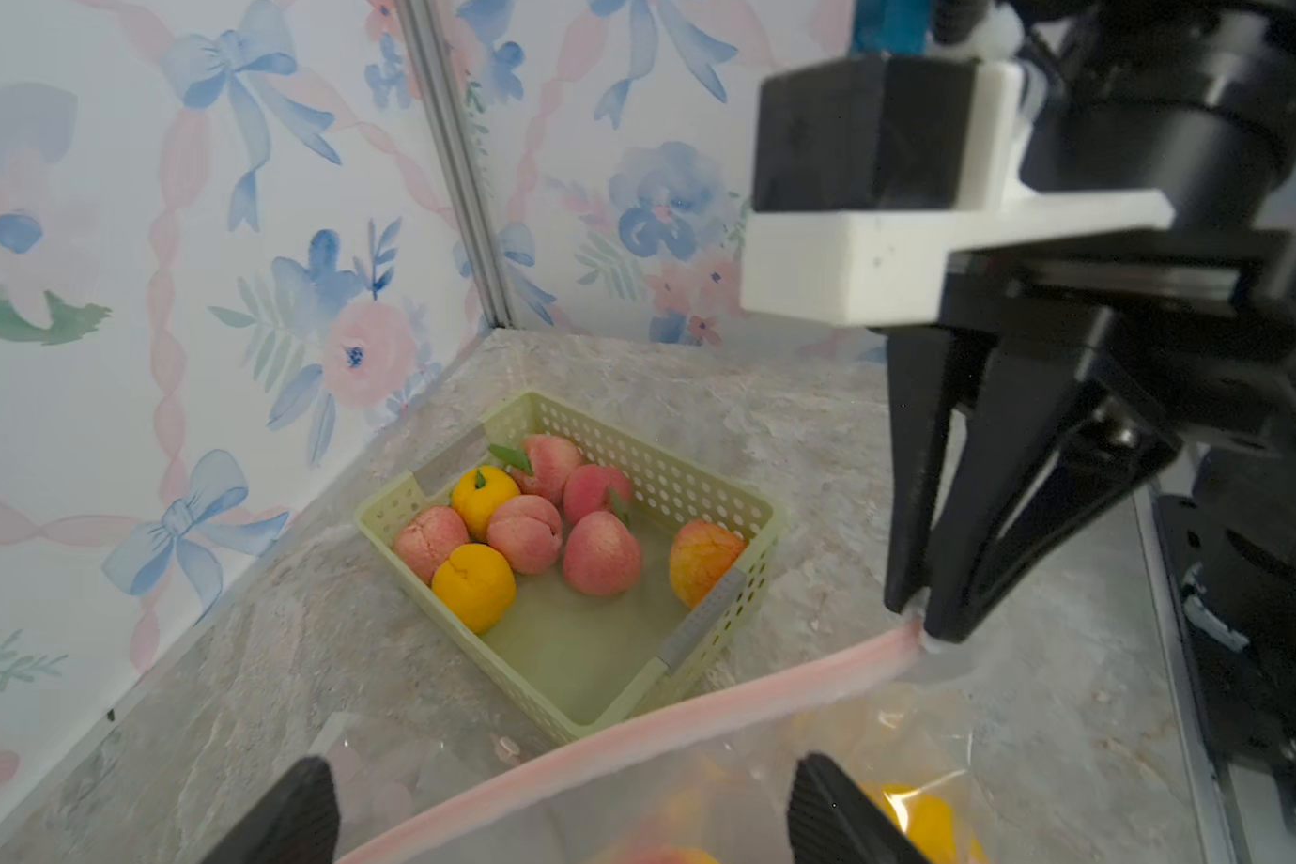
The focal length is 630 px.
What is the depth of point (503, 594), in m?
0.495
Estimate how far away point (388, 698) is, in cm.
48.6
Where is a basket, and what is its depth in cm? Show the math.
Position in the image: (583, 659)
Edge pixels: (467, 654), (671, 453)
Apparent size = sqrt((671 - 467)^2 + (654 - 453)^2) = 286 px
Real size: about 21.6 cm
Distance from the camera = focal length * real size / apparent size = 630 * 21.6 / 286 = 47.6 cm
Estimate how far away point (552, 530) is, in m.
0.526
